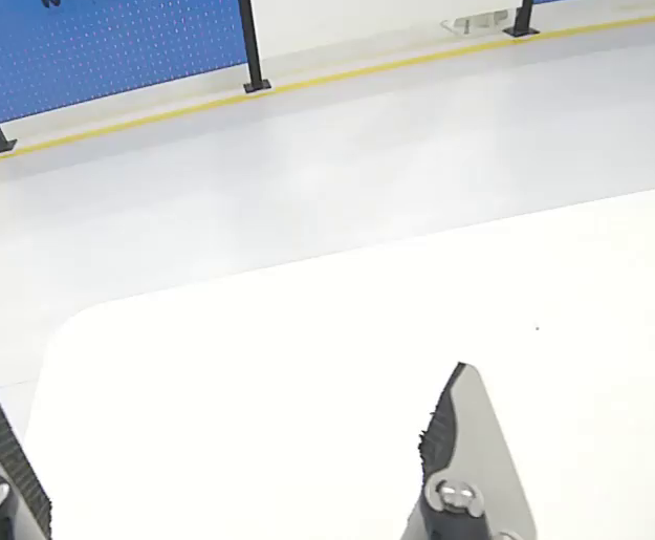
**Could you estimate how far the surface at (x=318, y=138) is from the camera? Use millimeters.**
2297

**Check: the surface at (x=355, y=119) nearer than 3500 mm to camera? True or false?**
True.

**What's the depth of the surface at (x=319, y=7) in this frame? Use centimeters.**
273.3

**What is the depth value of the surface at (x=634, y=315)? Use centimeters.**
39.0

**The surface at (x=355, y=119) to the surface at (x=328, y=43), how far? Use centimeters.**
66.3

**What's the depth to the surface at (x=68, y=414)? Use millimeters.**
337

